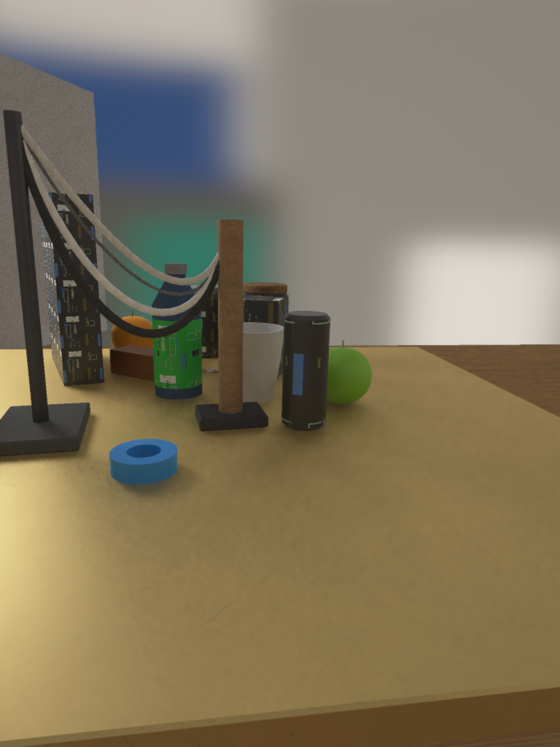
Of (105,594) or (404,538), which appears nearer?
(105,594)

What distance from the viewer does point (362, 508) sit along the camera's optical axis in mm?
434

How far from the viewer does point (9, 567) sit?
0.347 meters

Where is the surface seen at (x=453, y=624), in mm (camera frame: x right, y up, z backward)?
(100, -145, -304)

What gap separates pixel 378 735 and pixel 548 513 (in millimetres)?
257

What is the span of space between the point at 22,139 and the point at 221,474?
37.6 cm

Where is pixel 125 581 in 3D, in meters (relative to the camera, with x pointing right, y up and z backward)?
(-0.098, -0.133, -0.335)

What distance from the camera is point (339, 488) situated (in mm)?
469

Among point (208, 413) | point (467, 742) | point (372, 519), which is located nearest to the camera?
point (372, 519)

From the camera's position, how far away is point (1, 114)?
4403mm

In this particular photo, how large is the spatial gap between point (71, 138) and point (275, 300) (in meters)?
5.367

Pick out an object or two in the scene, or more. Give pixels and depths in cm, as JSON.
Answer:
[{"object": "box", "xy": [71, 303], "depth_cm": 74.4}, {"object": "bottle", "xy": [177, 346], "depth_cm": 69.9}]

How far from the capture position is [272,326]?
74.4 centimetres

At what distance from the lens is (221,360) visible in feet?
1.987

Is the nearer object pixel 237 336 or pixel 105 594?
pixel 105 594

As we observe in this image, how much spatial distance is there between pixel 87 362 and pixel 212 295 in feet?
0.870

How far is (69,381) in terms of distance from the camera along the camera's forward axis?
2.518 feet

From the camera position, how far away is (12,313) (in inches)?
185.98
